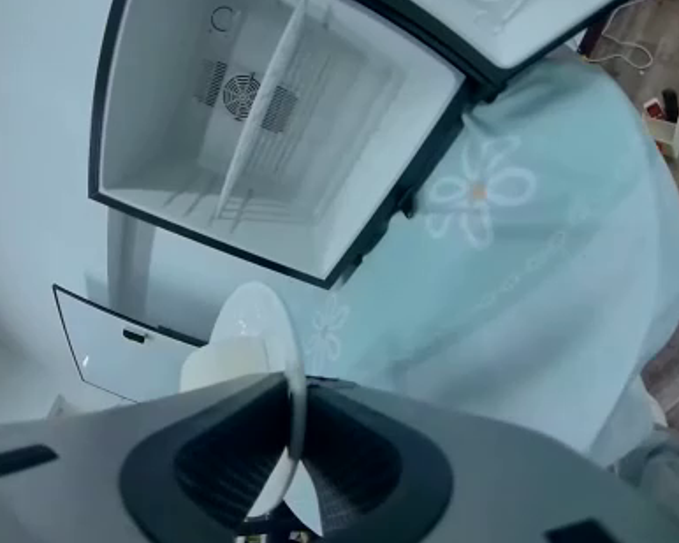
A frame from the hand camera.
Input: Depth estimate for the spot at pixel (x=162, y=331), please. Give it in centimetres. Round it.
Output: 106 centimetres
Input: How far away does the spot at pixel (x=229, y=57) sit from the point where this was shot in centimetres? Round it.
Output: 36 centimetres
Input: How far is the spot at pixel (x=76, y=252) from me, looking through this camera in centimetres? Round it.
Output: 88 centimetres
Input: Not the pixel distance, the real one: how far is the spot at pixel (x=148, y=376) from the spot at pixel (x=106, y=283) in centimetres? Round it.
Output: 67 centimetres
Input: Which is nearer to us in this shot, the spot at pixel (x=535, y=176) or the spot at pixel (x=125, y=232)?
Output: the spot at pixel (x=535, y=176)
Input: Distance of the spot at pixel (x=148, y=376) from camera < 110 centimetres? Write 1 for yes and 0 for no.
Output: 0
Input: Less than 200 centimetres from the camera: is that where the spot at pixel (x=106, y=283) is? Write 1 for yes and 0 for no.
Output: 1
